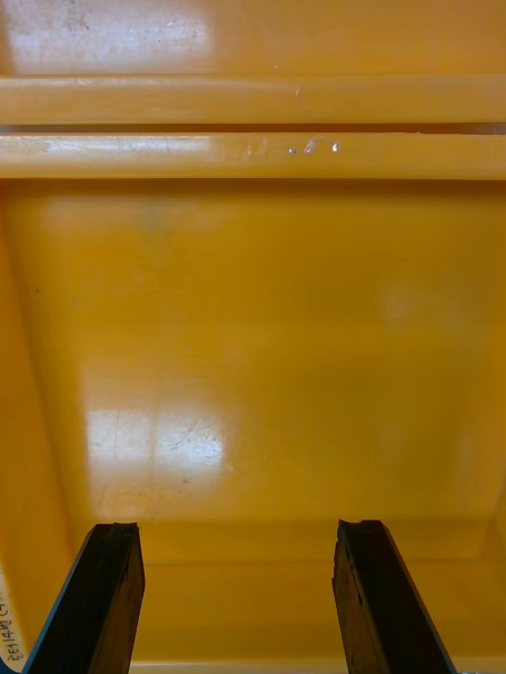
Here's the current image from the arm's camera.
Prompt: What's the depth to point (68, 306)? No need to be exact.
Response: I'd say 9 inches.

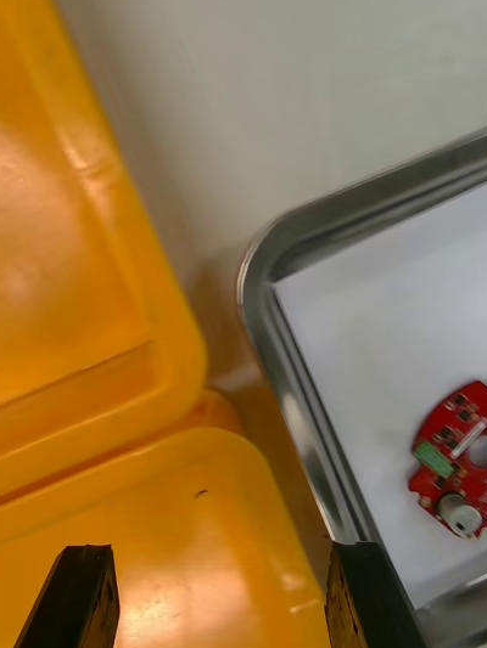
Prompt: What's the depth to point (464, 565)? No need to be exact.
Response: I'd say 11 inches.

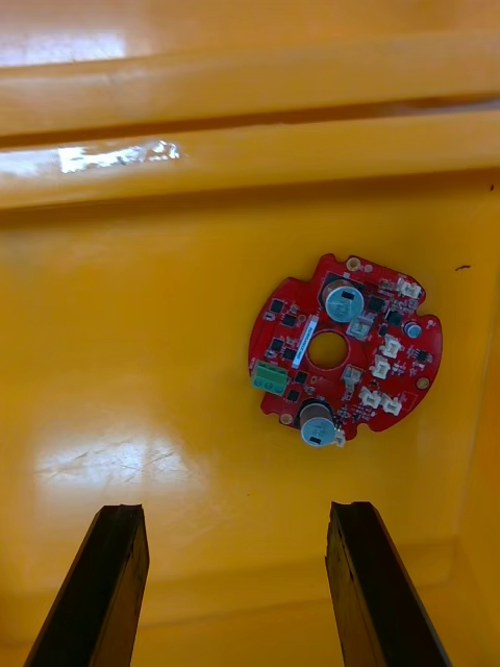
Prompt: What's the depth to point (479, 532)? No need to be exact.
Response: I'd say 10 inches.

